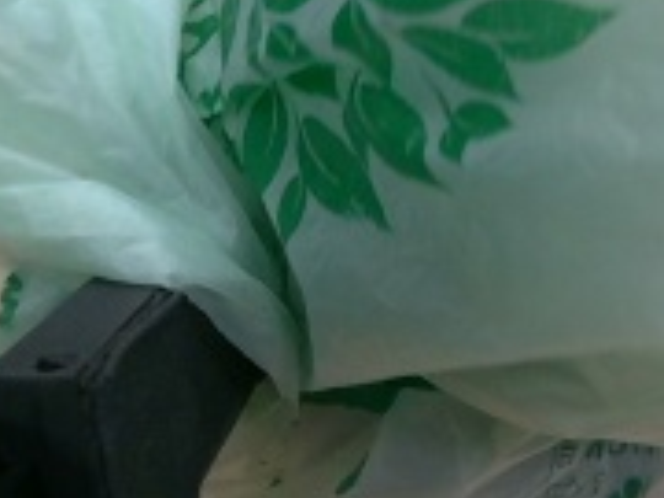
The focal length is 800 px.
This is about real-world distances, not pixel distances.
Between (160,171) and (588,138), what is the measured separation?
0.143 ft

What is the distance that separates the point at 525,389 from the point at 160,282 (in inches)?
1.44

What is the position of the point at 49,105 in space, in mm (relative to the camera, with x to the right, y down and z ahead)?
(-26, -14, 84)

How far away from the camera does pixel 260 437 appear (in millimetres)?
99

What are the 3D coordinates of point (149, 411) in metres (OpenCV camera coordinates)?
(-0.015, 0.014, 0.076)

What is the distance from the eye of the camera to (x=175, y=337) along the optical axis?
0.080 meters

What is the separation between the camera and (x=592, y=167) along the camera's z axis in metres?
0.061

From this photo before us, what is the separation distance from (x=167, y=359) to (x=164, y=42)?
3.2 cm

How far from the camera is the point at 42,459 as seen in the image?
0.072 meters

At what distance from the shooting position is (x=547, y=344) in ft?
0.227

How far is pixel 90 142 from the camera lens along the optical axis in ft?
0.276

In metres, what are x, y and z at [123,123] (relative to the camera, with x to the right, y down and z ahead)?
(-0.020, -0.012, 0.084)

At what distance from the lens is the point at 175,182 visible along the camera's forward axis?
0.085 meters

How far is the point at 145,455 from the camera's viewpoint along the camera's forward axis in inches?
2.98

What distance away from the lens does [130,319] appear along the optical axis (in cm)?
7.7

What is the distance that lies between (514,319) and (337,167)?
0.82 inches

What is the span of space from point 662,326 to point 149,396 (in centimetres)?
4.5
